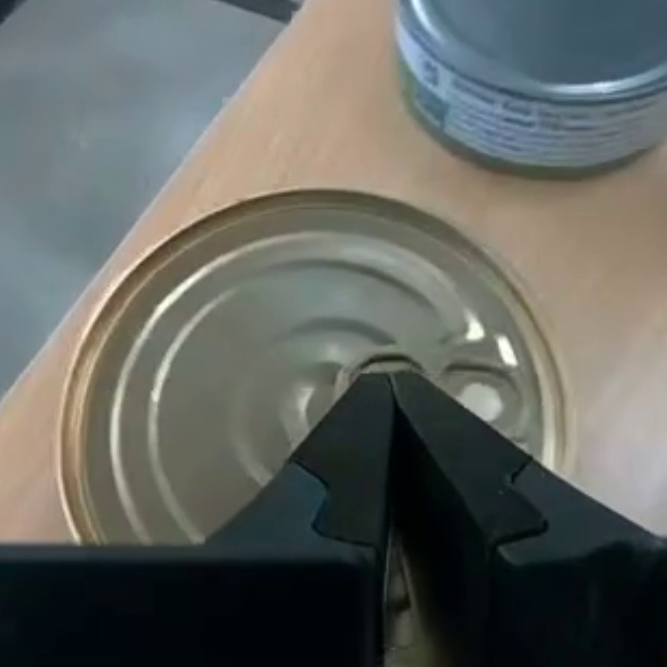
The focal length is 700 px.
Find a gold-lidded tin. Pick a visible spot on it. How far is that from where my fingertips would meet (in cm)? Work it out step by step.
Where the fingertips would meet: pixel (396, 406), depth ≈ 11.0 cm
Gold-lidded tin: pixel (281, 357), depth ≈ 12.1 cm
Ahead = object depth - fingertip depth = 12.1 - 11.0 = 1.1 cm
Right of the fingertips ≈ -1.9 cm
Down from the fingertips ≈ -0.6 cm
Distance = √(ahead² + right² + down²) = √(1.1² + (-1.9)² + (-0.6)²) = 2.3 cm
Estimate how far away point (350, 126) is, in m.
0.194
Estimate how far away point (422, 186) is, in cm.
18.4
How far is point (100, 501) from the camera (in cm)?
11.2
